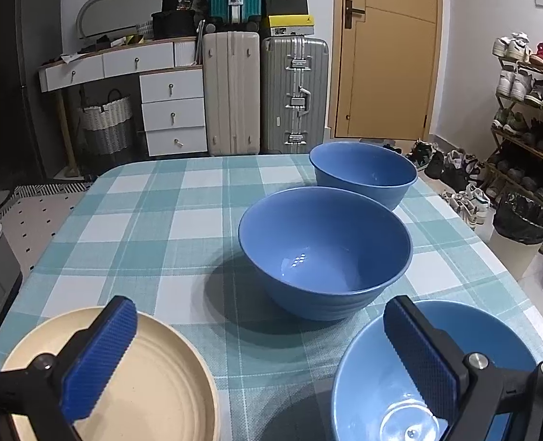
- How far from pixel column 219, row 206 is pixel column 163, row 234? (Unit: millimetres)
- 108 millimetres.
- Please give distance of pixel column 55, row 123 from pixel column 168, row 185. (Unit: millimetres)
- 1674 millimetres.
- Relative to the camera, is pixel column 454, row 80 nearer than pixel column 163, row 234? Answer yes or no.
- No.
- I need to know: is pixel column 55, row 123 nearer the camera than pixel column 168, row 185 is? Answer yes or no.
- No.
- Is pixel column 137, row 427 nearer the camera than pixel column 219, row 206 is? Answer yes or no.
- Yes.
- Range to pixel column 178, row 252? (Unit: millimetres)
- 374 millimetres.
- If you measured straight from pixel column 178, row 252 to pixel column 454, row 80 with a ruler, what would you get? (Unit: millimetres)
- 2472 millimetres.
